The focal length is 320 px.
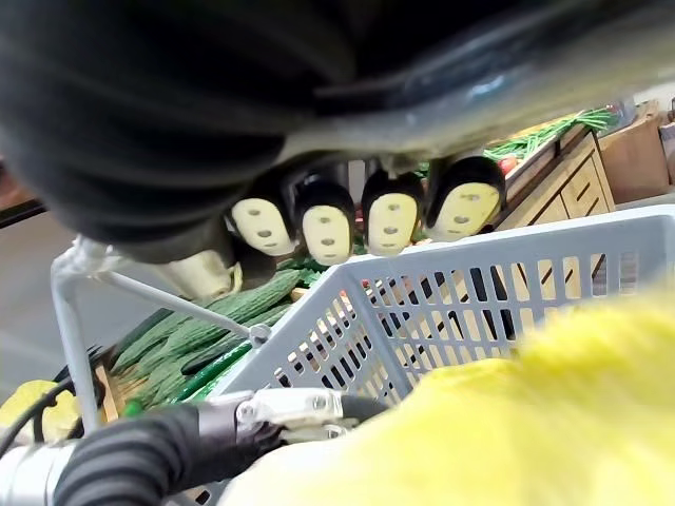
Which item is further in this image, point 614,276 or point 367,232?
point 614,276

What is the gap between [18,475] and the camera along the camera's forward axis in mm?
169

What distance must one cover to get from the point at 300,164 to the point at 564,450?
0.455 feet

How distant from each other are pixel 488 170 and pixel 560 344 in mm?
116

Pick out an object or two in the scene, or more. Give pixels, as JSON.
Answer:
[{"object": "basket handle", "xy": [68, 326]}]

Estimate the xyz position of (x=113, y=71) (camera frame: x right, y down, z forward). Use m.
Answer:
(-0.030, -0.027, 0.044)

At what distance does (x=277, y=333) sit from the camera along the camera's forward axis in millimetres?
276

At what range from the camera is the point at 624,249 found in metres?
0.214

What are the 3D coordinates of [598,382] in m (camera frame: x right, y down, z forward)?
(0.111, 0.048, 0.131)

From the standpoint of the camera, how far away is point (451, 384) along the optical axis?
149 mm

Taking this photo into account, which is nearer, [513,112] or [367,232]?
[513,112]

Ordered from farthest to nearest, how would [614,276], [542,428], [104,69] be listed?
[614,276]
[542,428]
[104,69]

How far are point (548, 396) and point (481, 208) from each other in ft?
0.326

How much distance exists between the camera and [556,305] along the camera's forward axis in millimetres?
254

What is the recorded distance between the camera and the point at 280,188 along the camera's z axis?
84 mm

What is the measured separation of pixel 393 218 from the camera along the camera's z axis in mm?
89

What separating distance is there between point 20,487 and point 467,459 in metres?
0.227

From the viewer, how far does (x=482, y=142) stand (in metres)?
0.066
